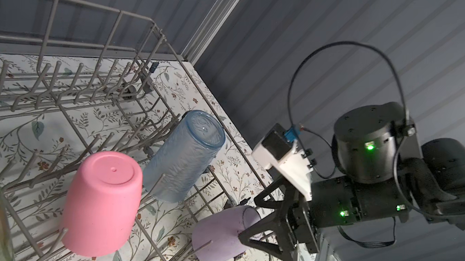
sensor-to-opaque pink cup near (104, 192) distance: 230 mm
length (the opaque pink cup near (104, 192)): 119 mm
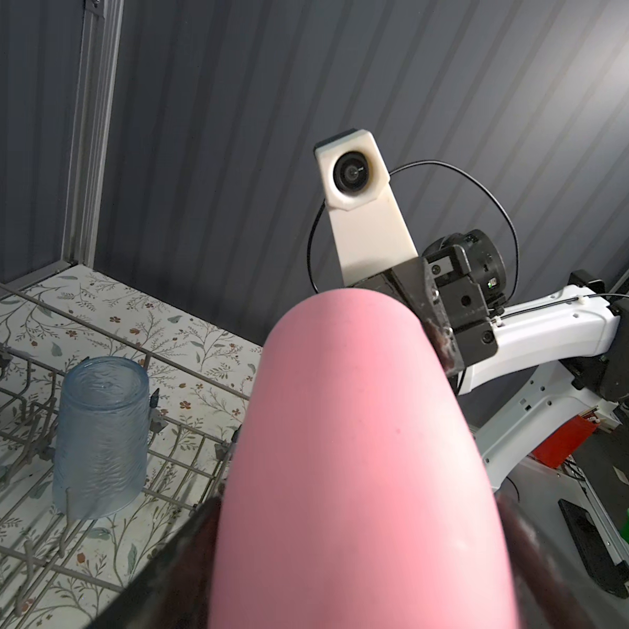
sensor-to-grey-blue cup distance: 322 mm
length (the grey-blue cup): 152 mm
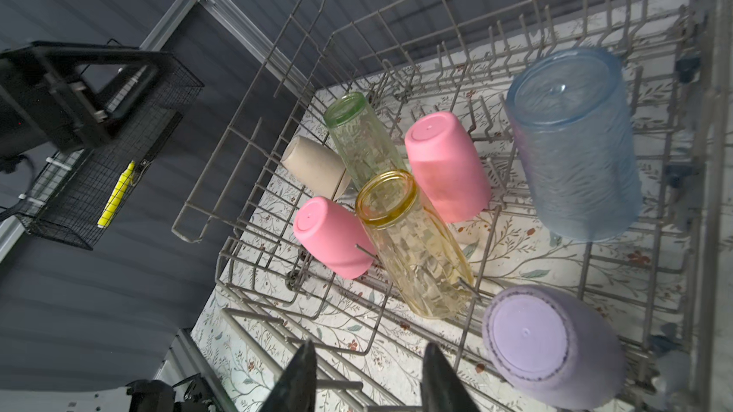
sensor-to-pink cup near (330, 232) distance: 356 mm
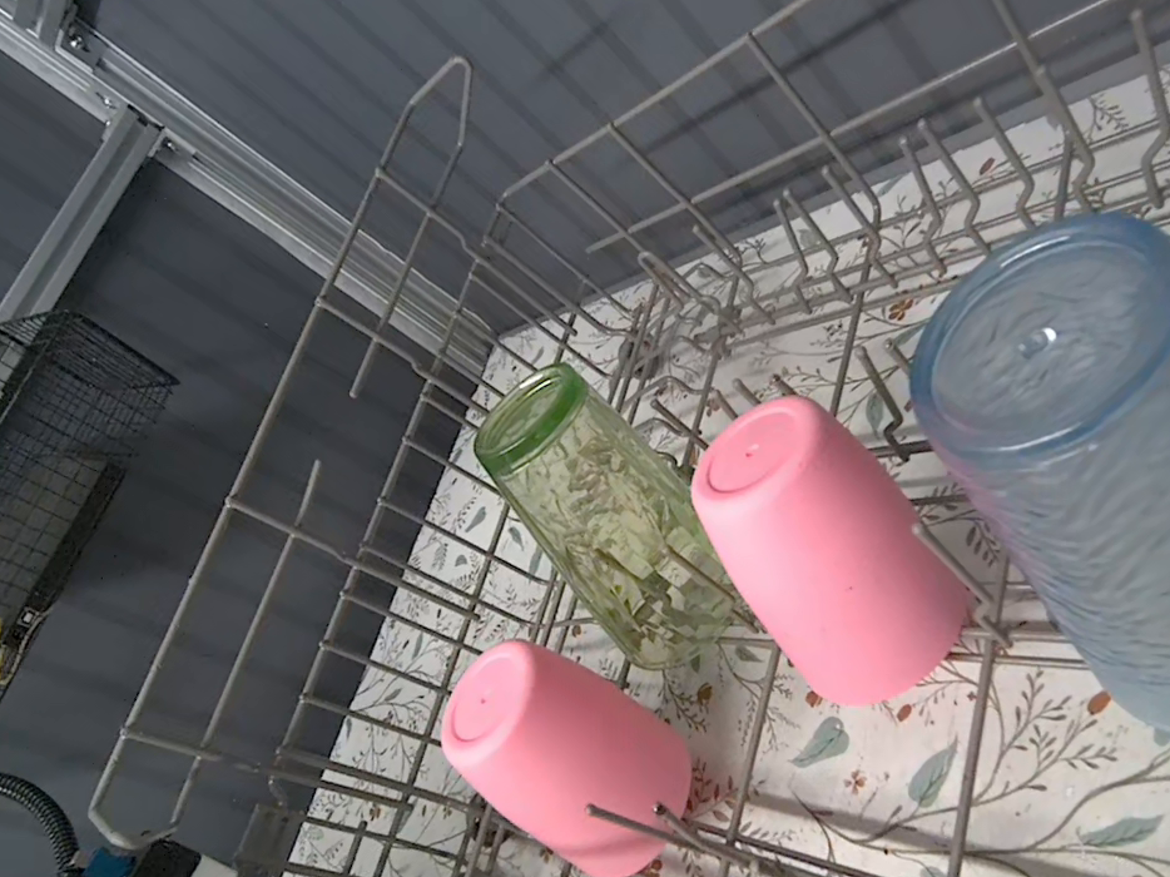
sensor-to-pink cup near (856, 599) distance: 312 mm
